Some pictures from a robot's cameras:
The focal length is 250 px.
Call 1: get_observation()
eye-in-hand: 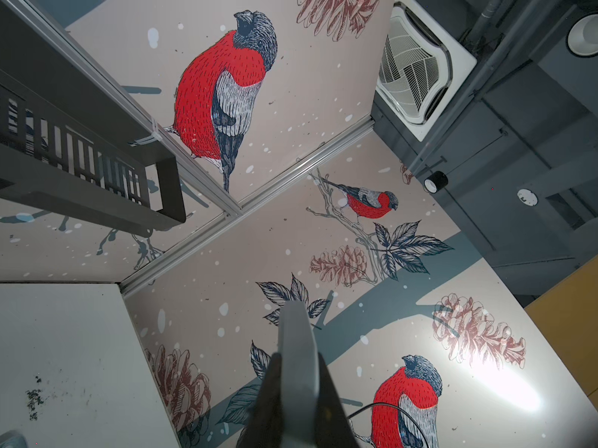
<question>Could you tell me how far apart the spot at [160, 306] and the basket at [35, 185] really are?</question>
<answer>68.7 cm</answer>
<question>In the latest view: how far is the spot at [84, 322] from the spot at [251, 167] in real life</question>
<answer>53.2 cm</answer>
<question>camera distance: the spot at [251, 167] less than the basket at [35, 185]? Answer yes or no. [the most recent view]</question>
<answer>No</answer>
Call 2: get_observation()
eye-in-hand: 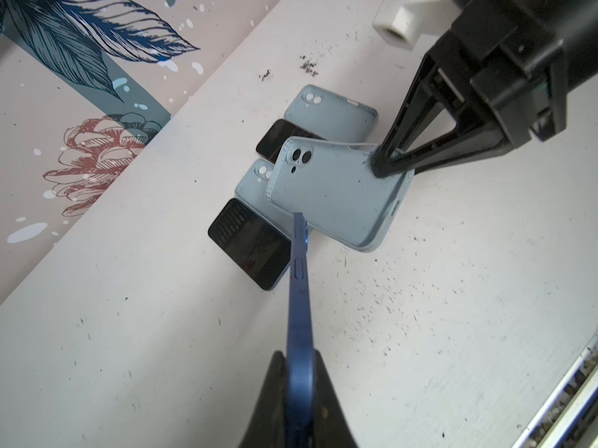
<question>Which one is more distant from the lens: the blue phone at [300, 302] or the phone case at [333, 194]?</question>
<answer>The phone case</answer>
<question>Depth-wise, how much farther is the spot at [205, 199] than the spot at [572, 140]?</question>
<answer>15.3 cm</answer>
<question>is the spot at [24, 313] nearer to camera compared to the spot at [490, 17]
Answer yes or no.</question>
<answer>No</answer>
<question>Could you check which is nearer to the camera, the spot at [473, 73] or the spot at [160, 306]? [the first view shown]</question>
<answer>The spot at [160, 306]</answer>
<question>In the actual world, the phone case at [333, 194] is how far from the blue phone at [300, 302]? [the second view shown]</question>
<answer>13.7 cm</answer>
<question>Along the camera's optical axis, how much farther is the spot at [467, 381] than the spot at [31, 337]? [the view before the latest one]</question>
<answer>19.3 cm</answer>
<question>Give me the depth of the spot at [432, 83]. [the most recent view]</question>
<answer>16.1 cm</answer>
